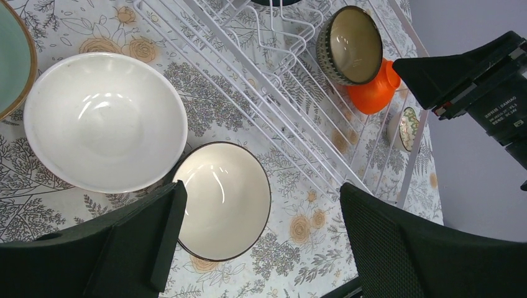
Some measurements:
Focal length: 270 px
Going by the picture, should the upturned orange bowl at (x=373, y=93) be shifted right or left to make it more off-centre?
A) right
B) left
A)
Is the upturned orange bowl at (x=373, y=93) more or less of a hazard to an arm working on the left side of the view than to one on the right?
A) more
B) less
B)
